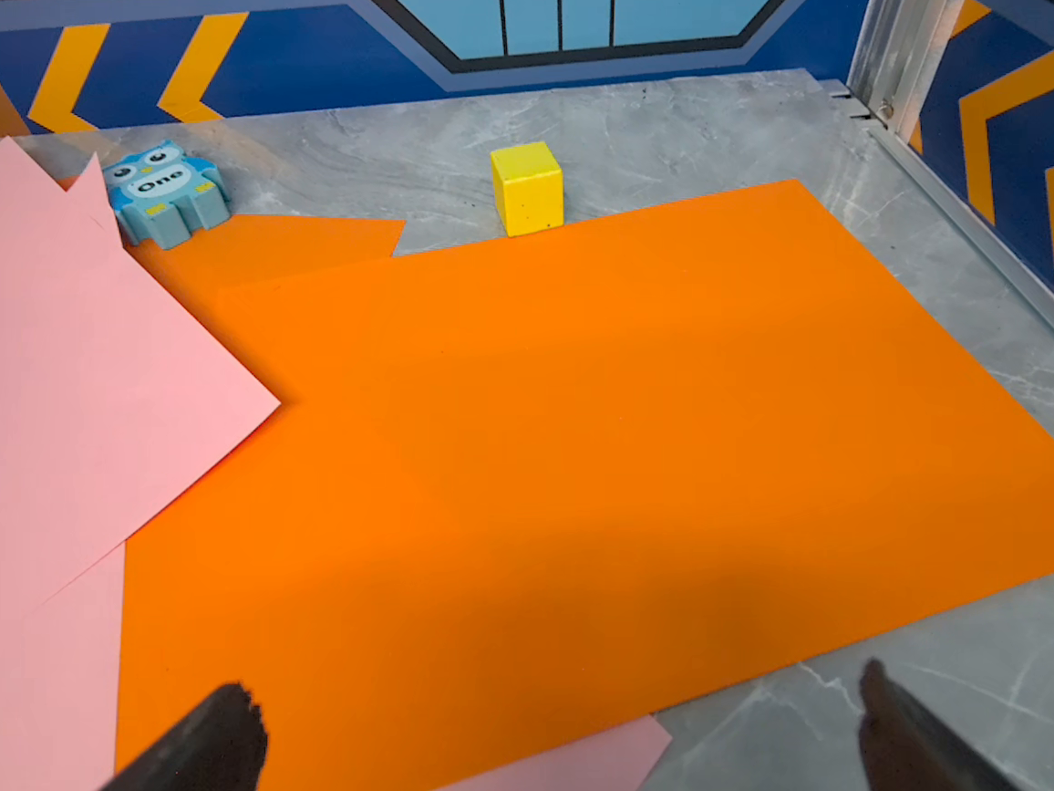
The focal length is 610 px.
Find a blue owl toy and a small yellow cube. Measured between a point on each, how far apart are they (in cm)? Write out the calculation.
Blue owl toy: at (164, 192), depth ≈ 31.5 cm
Small yellow cube: at (527, 185), depth ≈ 29.6 cm
Offset across the image ≈ 18.7 cm
Depth offset = 31.5 − 29.6 = 1.9 cm
Distance = √(offset across the image² + depth offset²) = √(18.7² + 1.9²) = 18.8 cm
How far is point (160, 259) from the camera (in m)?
0.309
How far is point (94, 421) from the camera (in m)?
0.241
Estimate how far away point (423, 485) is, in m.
0.218
